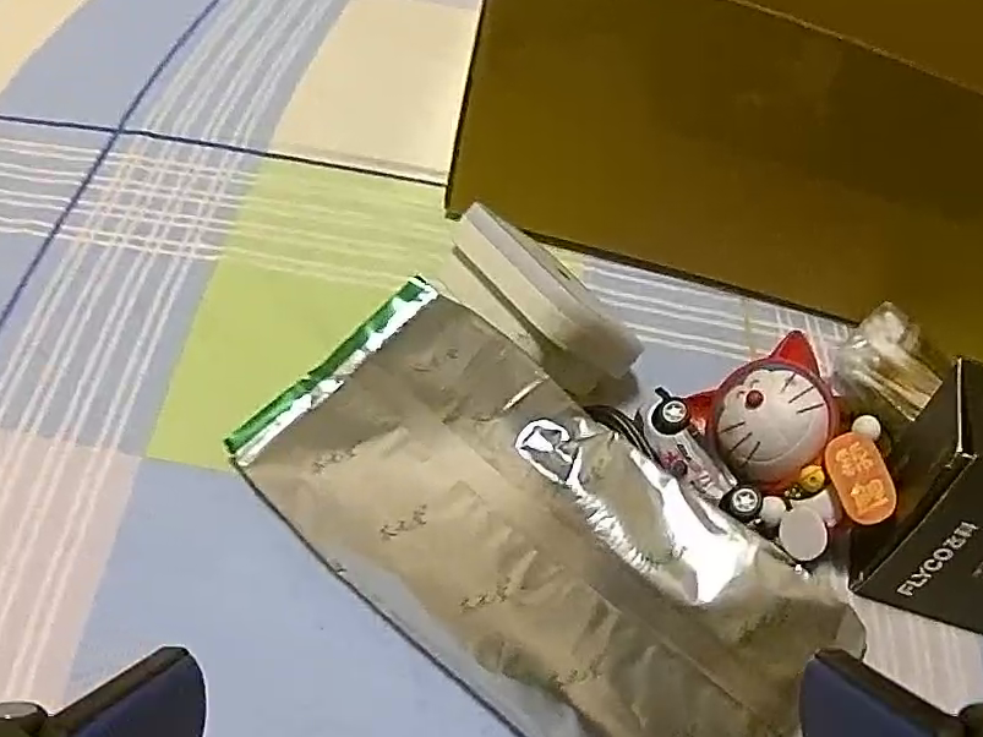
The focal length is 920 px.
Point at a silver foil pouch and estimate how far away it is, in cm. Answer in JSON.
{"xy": [586, 596], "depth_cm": 22.8}
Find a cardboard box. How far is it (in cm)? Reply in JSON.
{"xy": [749, 82], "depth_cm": 30.1}
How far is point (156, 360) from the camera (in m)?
0.299
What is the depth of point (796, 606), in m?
0.227
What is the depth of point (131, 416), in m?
0.283
